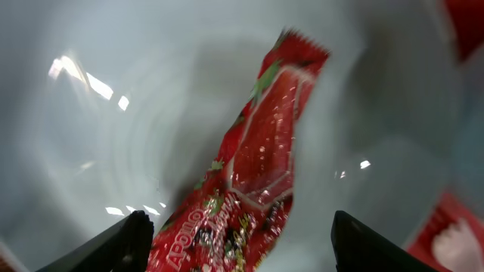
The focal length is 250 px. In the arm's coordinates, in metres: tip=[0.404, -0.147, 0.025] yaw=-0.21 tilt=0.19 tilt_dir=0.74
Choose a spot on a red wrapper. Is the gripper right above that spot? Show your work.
Red wrapper: at (219, 233)
Going straight down, the gripper lands at: (239, 220)
Gap right in the picture: about -0.008 m
Gap up in the picture: about -0.006 m
Picture right, in the arm's axes = (cos(yaw), sin(yaw)) = (cos(-0.21), sin(-0.21)) = (0.978, -0.208)
Picture up, in the arm's axes = (-sin(yaw), cos(yaw)) = (0.208, 0.978)
Move = gap right * picture right + gap up * picture up = -0.008 * (0.978, -0.208) + (-0.006) * (0.208, 0.978) = (-0.009, -0.004) m
New position = tip + move = (0.404, -0.147) + (-0.009, -0.004) = (0.395, -0.151) m
Length of the move = sqrt((-0.009)^2 + (-0.004)^2) = 0.010 m
Lined up (within 0.02 m)? 0.010 < 0.02, so yes
